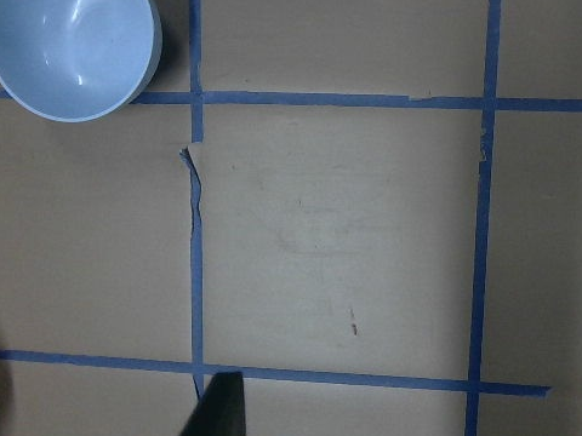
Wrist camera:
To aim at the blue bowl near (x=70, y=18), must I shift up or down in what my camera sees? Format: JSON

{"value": "up"}

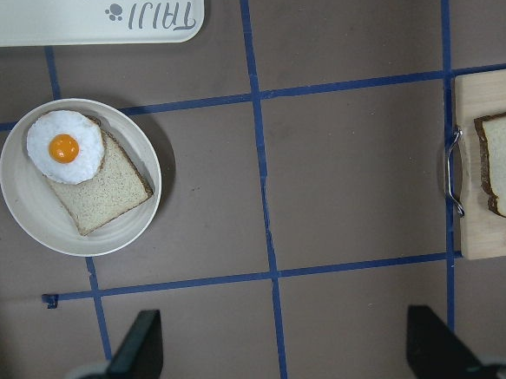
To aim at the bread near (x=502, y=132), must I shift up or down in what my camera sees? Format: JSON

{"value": "up"}

